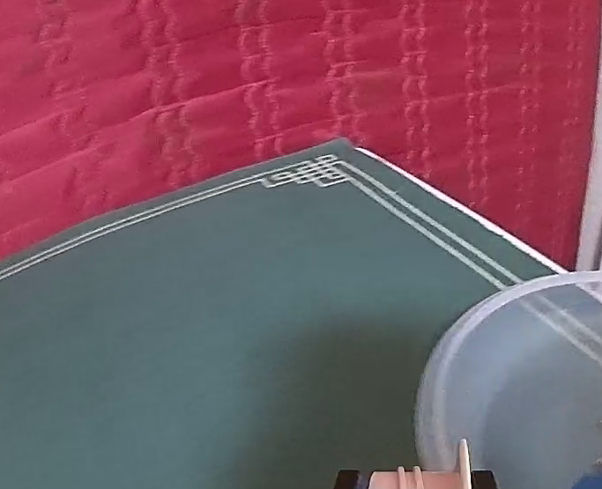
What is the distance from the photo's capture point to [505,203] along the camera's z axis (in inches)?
31.73

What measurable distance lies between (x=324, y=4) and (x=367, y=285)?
37.0cm

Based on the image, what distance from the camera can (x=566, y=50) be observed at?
0.737 m

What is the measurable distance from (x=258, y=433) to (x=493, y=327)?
13.4 centimetres

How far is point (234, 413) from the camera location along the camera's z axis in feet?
0.917

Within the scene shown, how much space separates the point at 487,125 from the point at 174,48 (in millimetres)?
440

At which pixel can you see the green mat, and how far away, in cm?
(64, 432), 28.6 cm

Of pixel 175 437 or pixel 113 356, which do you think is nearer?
pixel 175 437

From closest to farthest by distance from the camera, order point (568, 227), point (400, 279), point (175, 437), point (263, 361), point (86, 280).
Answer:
point (175, 437)
point (263, 361)
point (400, 279)
point (86, 280)
point (568, 227)

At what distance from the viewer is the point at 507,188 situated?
79.5 cm

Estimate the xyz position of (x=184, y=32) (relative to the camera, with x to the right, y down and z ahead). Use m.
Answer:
(-0.128, -0.222, 0.530)

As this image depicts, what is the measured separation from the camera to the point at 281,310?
0.353 metres

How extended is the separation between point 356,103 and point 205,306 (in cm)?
36.7

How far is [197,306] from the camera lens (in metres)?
0.370

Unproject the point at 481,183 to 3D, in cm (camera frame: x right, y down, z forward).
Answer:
(26.0, -9.4, 76.5)

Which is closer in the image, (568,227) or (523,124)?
(523,124)

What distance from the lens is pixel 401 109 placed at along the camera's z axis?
0.668 m

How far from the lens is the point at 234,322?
1.147 ft

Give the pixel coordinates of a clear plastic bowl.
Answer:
(505, 341)
